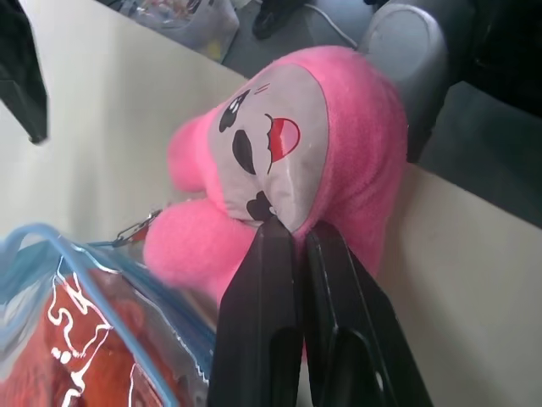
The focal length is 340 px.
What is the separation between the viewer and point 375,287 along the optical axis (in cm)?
6.7

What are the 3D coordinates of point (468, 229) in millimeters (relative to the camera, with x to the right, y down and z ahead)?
(79, 10, 132)

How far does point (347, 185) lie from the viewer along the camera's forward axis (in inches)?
3.57

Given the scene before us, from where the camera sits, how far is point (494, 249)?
0.127m

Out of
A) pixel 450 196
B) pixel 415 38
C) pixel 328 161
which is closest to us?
pixel 328 161

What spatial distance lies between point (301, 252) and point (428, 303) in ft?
0.251

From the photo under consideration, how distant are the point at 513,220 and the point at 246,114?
110mm

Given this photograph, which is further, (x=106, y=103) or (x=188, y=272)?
(x=106, y=103)

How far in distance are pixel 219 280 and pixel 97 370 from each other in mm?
83

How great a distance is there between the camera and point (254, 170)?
0.103 metres

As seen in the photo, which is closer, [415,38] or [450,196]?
[450,196]

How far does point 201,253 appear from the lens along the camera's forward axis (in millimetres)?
109

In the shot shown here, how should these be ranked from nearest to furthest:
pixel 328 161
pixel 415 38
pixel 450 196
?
pixel 328 161, pixel 450 196, pixel 415 38

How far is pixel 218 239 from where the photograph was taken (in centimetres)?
10.8

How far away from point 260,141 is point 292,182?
0.018m

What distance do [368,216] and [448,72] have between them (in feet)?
0.725

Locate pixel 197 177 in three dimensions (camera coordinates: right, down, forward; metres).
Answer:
(-0.030, -0.011, 0.137)

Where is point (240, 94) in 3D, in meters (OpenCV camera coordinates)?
(-0.011, -0.039, 0.119)

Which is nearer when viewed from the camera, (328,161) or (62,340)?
(328,161)

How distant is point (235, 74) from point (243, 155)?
0.143 metres

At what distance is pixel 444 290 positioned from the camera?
0.128 metres

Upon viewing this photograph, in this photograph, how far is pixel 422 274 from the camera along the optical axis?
0.436 ft

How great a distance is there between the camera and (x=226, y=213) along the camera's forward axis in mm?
116
